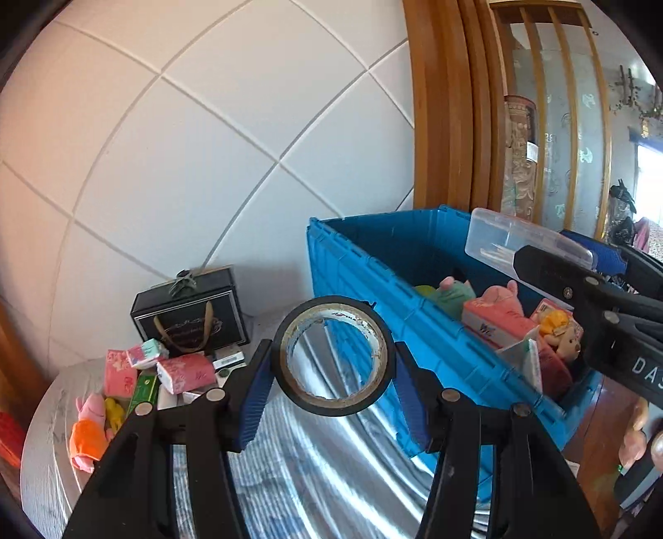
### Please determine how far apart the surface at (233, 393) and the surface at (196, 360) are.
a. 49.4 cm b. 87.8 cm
a

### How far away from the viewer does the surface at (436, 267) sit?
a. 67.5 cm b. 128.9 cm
a

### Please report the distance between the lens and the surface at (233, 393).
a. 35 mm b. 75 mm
b

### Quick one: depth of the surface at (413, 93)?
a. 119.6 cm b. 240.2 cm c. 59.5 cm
c

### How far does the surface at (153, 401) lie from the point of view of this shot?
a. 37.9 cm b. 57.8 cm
a

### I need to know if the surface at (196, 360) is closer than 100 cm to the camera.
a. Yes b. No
a

